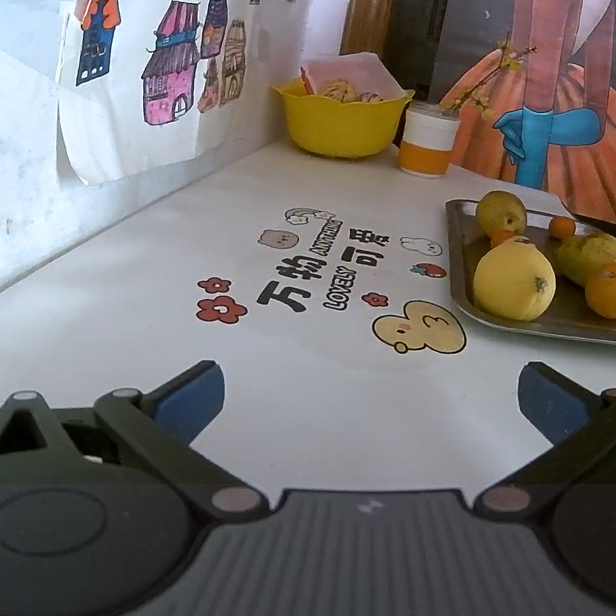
Prompt: If the orange-and-white cup and the orange at (614, 289) were swept rightward together in the camera's view, which of the orange-and-white cup or the orange at (614, 289) would be at the back, liable to be bumped from behind?
Response: The orange-and-white cup

Prompt: If the arm was aimed at the orange at (614, 289) but stopped at the orange-and-white cup, on which side of its target did it miss, right or left?
Response: Left

Prompt: Where would you grab the metal tray at (565, 326), its right or left side, to pull it in toward the middle of the image?
Response: Left

Prompt: With only the camera's flash lighting them and equally reflective surfaces, which should I tell someone will look brighter, the orange-and-white cup or the big yellow fruit at (514, 278)?
Response: The big yellow fruit

Prompt: Would the orange-and-white cup lead if the orange at (614, 289) and the orange-and-white cup got reeled in toward the camera together?
Response: No

